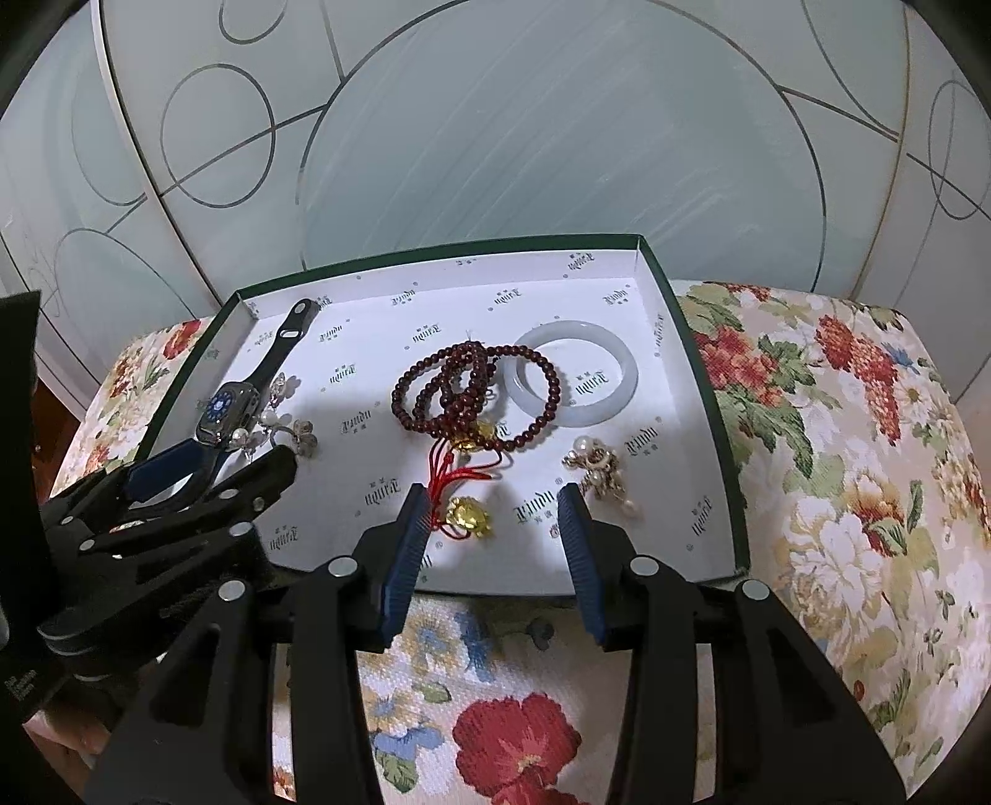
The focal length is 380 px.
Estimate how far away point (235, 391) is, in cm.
20.9
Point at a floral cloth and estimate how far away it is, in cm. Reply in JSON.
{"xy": [497, 703], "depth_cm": 11.1}
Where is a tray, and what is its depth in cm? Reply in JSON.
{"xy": [390, 311], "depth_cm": 25.9}
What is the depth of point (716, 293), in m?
0.234
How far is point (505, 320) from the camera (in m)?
0.235
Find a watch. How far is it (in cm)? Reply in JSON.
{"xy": [235, 406], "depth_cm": 20.3}
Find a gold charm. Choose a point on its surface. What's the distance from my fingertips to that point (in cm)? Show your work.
Where the fingertips would meet: at (498, 505), depth ≈ 12.9 cm
Gold charm: at (466, 513), depth ≈ 15.7 cm
Ahead = object depth - fingertip depth = 15.7 - 12.9 = 2.8 cm
Right of the fingertips ≈ -1.4 cm
Down from the fingertips ≈ 1.2 cm
Distance = sqrt(ahead^2 + right^2 + down^2) = sqrt(2.8^2 + (-1.4)^2 + 1.2^2) = 3.4 cm
